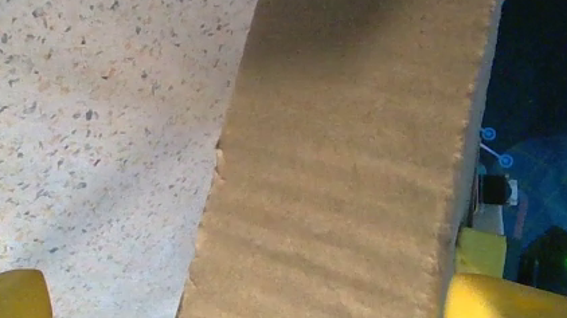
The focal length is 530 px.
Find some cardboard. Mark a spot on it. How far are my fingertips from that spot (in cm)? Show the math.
Where the fingertips would meet: pixel (244, 299), depth ≈ 9.3 cm
Cardboard: pixel (323, 266), depth ≈ 10.4 cm
Forward = object depth − fingertip depth = 10.4 − 9.3 = 1.1 cm
Right of the fingertips ≈ 1.6 cm
Down from the fingertips ≈ -0.3 cm
Distance = √(forward² + right² + down²) = √(1.1² + 1.6² + (-0.3)²) = 2.0 cm
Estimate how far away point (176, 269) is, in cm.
36.1
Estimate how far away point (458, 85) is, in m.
0.100
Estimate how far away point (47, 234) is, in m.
0.217
